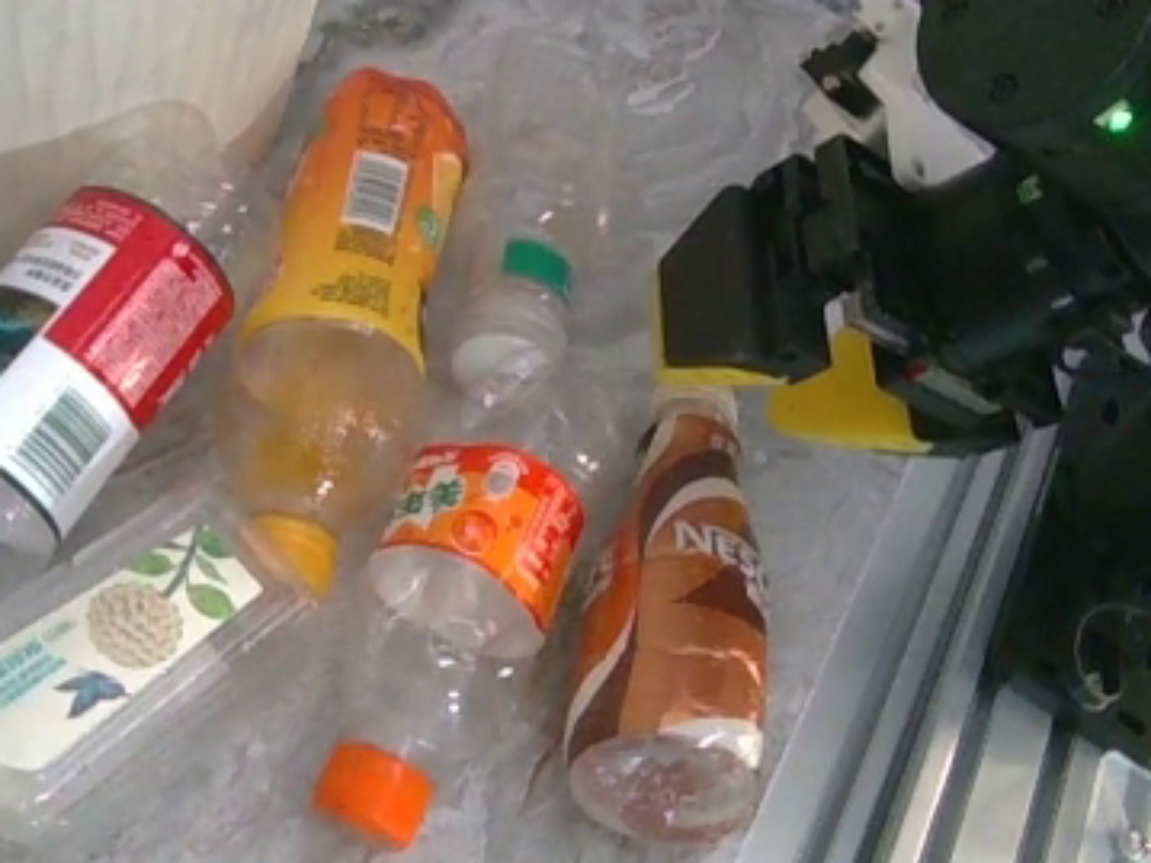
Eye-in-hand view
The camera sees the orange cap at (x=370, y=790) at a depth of 13 inches.
